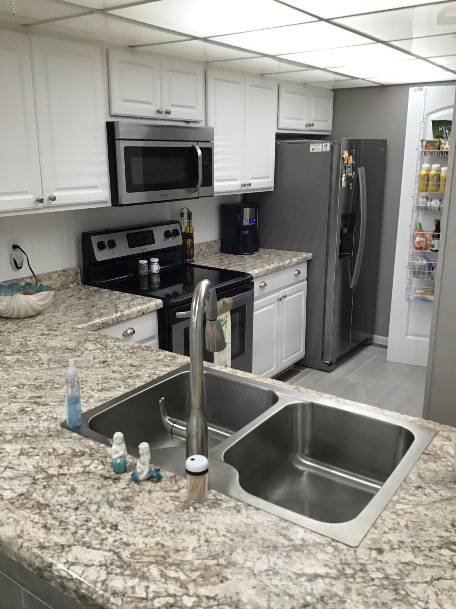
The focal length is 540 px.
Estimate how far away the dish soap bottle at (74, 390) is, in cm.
147.1
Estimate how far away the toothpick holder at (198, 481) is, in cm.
113.5
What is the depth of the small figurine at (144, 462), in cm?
123.7
